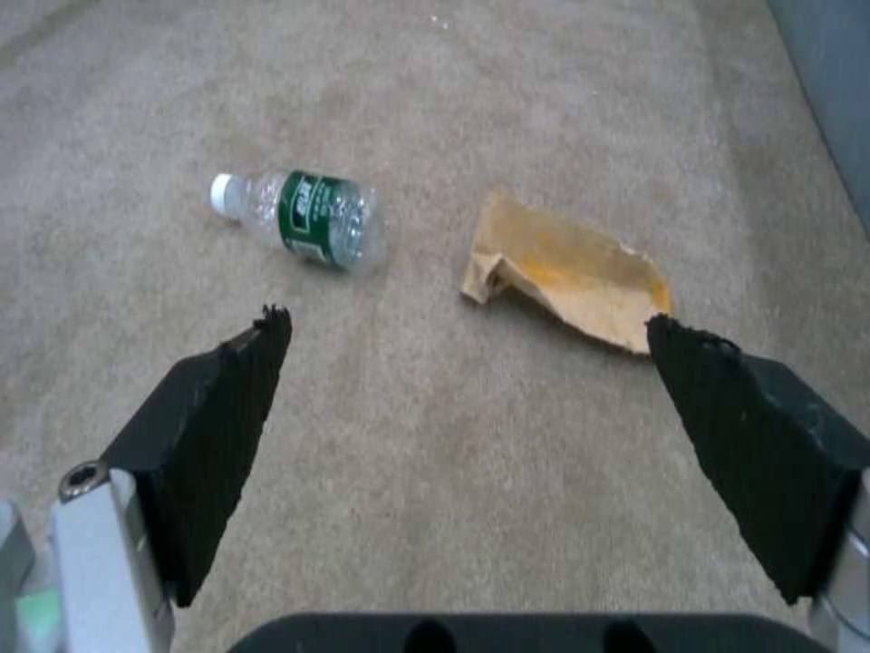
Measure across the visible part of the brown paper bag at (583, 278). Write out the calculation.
Actual span ≈ 16.7 cm
Edges: (473, 243), (670, 306)
Span in the image = sqrt((670 - 473)^2 + (306 - 243)^2) = 207 px
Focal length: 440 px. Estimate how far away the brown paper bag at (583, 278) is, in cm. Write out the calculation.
Distance from the camera = focal length * actual span / span in the image = 440 * 16.7 / 207 = 35.5 cm
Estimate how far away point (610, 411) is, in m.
0.353
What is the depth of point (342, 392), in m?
0.357
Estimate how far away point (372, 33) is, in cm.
67.1
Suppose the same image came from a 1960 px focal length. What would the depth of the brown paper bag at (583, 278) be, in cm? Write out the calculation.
Distance from the camera = focal length * actual span / span in the image = 1960 * 16.7 / 207 = 158.1 cm
